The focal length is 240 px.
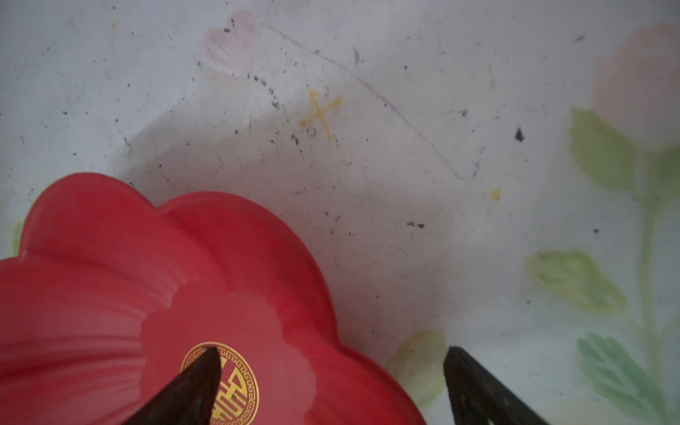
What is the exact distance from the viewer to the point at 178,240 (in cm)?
12.4

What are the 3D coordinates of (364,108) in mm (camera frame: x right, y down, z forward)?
(16, -57, 124)

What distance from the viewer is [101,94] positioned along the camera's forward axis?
160mm

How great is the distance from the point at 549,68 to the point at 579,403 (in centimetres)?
14.6

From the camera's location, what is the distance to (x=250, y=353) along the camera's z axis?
0.140m

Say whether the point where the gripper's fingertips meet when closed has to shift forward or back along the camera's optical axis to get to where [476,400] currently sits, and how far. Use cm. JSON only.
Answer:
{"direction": "back", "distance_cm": 2.2}

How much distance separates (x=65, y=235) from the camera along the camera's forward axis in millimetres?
121

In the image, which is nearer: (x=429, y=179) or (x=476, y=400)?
(x=476, y=400)

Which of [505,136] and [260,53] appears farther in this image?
[260,53]

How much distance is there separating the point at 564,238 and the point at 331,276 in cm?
11.3

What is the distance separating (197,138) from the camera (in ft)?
0.481

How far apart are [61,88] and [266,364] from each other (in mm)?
226

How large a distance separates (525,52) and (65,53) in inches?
10.91

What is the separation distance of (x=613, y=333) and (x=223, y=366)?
0.200 meters

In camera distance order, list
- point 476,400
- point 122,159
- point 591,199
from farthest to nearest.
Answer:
point 122,159 → point 591,199 → point 476,400

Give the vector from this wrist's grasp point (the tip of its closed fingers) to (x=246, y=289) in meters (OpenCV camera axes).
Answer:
(-0.047, -0.017, 0.037)

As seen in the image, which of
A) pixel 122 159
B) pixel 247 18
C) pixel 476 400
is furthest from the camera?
pixel 122 159

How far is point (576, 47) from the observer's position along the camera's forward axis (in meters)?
0.103

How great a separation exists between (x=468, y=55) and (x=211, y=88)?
0.139 m

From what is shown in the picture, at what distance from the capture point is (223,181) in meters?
0.146

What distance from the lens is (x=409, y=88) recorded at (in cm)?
11.8

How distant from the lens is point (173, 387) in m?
0.070

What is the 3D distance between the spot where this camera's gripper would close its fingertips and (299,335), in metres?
0.039

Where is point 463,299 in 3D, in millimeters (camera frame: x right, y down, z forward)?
(66, 36, 121)

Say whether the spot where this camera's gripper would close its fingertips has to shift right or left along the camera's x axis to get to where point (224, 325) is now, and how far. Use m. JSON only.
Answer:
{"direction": "left", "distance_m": 0.063}

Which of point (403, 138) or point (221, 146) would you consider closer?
point (403, 138)

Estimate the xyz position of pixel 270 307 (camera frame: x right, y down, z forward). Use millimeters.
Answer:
(-34, 43, 131)
